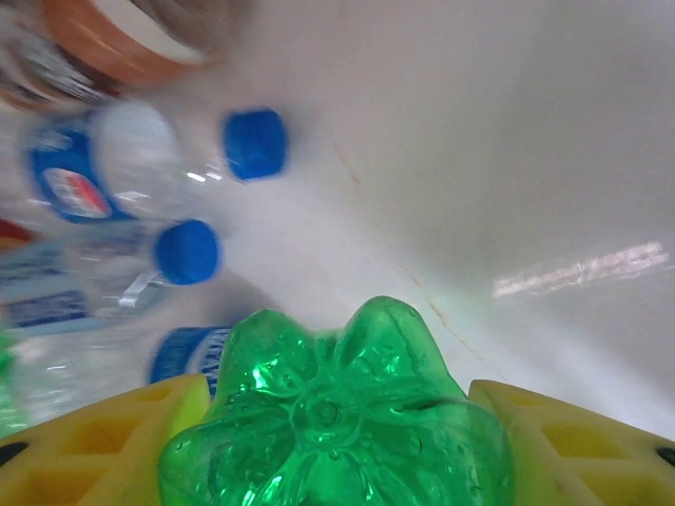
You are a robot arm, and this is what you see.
### How far off is the spot at pixel column 613, row 47 from whoever took this picture?
14.1 cm.

### Camera distance of the spot at pixel column 98, row 450?
7.2 cm.

### in the picture how much farther away the spot at pixel column 346, row 91 is than the spot at pixel column 544, row 43
3.2 cm.

### What distance separates the spot at pixel column 84, row 212 from the camera?
19.3 cm.

### For this image, determine the depth of the spot at pixel column 481, row 239.
18.1 cm.

